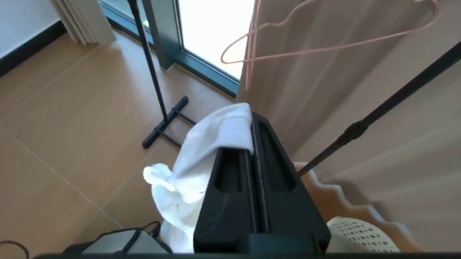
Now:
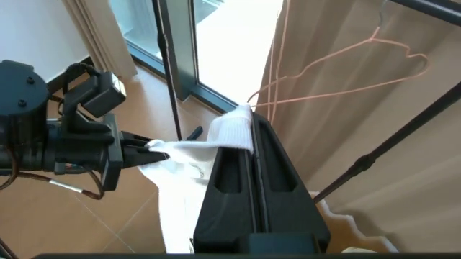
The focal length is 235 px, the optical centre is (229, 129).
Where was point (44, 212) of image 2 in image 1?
[21, 188]
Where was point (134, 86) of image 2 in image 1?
[113, 54]
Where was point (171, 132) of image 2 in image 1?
[153, 103]
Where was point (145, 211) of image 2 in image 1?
[130, 184]
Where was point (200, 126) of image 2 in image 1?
[186, 97]
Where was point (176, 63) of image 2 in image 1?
[156, 28]
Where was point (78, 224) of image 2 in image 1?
[59, 199]
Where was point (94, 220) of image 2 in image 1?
[75, 195]
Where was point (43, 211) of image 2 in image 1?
[20, 186]
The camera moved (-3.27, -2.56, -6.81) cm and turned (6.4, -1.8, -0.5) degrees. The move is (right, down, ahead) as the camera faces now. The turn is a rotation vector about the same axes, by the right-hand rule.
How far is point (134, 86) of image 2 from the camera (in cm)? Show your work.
Same point in image 1: (113, 54)
Lens distortion: small
Without the rotation = (113, 54) rotated by (-6.4, 1.8, 0.5) degrees = (126, 82)
Disparity in x = 126 - 134 = -8 px, too small to triangulate
Depth by eye: about 175.9 cm
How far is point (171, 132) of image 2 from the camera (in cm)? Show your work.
Same point in image 1: (153, 103)
Lens distortion: small
Without the rotation = (153, 103) rotated by (-6.4, 1.8, 0.5) degrees = (162, 129)
Disparity in x = 162 - 171 = -9 px, too small to triangulate
Depth by eye: about 158.3 cm
